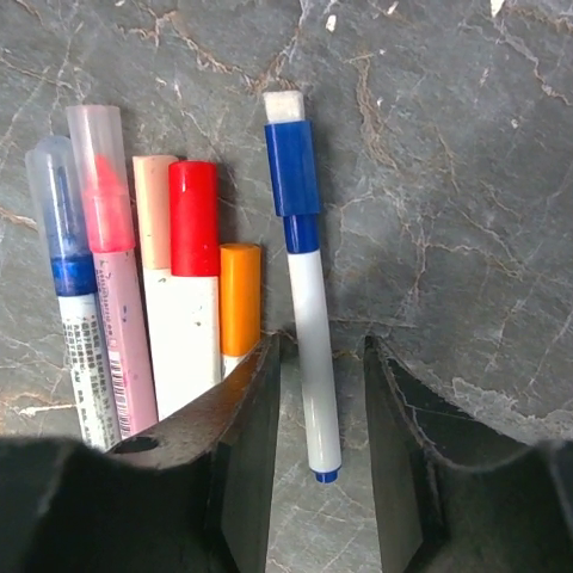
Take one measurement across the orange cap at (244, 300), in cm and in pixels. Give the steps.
Physical size ~ 1.1 cm
Opposite edges: (220, 300), (259, 300)
Size in the image = 259 - 220 = 39 px
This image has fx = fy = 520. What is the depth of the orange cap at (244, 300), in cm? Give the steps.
Depth = focal length * physical size / size in the image = 520 * 1.1 / 39 = 14.7 cm
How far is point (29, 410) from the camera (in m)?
0.166
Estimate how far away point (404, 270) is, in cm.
14.7
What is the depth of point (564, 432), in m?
0.155
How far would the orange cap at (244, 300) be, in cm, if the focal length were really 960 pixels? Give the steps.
Depth = focal length * physical size / size in the image = 960 * 1.1 / 39 = 27.1 cm
